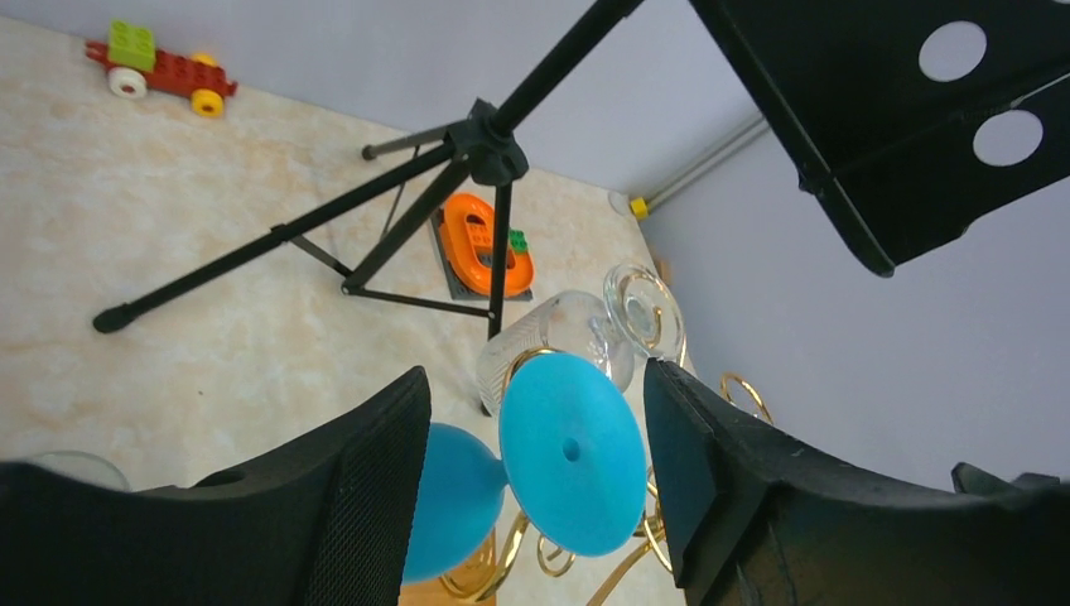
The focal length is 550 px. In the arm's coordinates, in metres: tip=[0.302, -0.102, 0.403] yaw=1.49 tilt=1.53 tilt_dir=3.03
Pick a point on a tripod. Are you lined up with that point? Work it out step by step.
Tripod: pixel (481, 150)
Spot straight below the gripper: (212, 583)
Offset right in the image ≈ 0.032 m
Offset up in the image ≈ 0.238 m
Image right, in the arm's axes = (cos(yaw), sin(yaw)) = (cos(1.49), sin(1.49)) = (0.081, 0.997)
Image up, in the arm's axes = (-sin(yaw), cos(yaw)) = (-0.997, 0.081)
Move = offset right × image right + offset up × image up = 0.032 × (0.081, 0.997) + 0.238 × (-0.997, 0.081) = (-0.235, 0.051) m
Target = tip + move = (0.302, -0.102) + (-0.235, 0.051) = (0.067, -0.051) m
Distance to move = √((-0.235)² + 0.051²) = 0.240 m
Lined up (within 0.02 m)? 0.240 ≥ 0.02, so no
